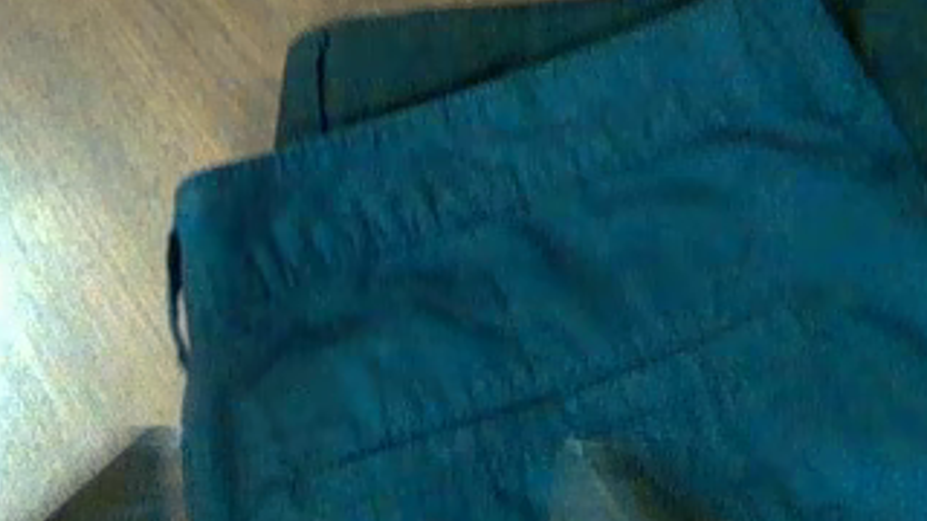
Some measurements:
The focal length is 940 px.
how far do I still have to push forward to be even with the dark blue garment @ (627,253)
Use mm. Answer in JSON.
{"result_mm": 158}
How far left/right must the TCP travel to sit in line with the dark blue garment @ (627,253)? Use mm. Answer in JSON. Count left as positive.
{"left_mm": -72}
